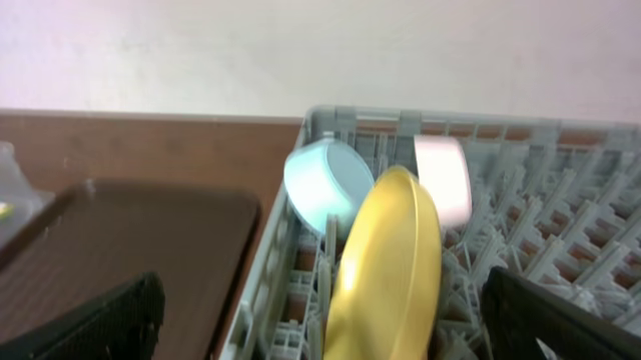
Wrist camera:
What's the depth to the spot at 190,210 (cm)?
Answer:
46.0 cm, roughly.
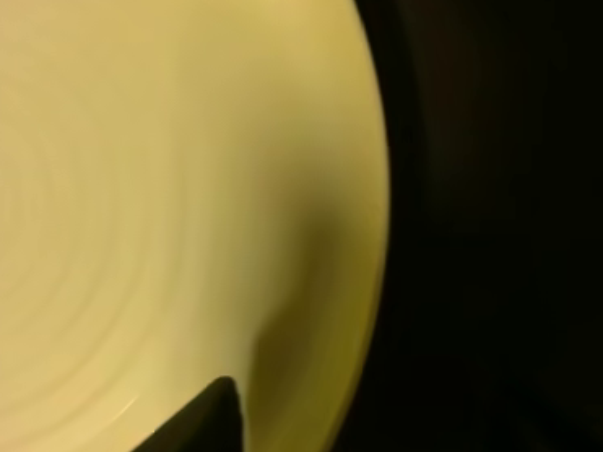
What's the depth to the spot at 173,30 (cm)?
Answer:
11.7 cm, roughly.
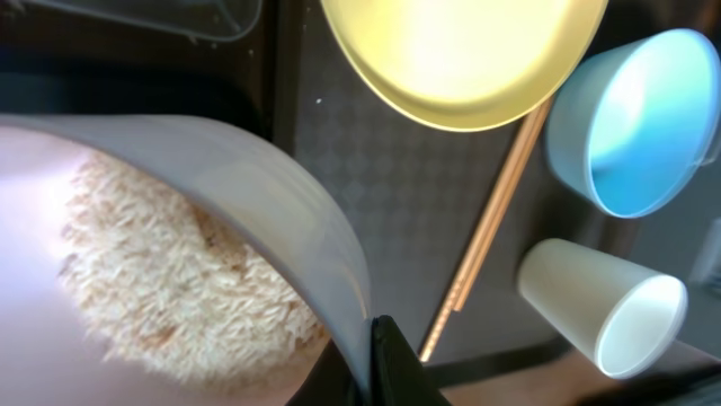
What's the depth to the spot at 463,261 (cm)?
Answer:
27.2 cm, roughly.
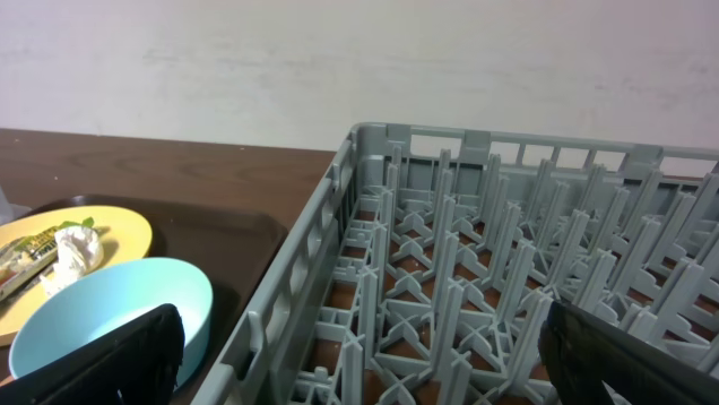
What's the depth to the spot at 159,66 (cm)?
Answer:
57.6 cm, roughly.
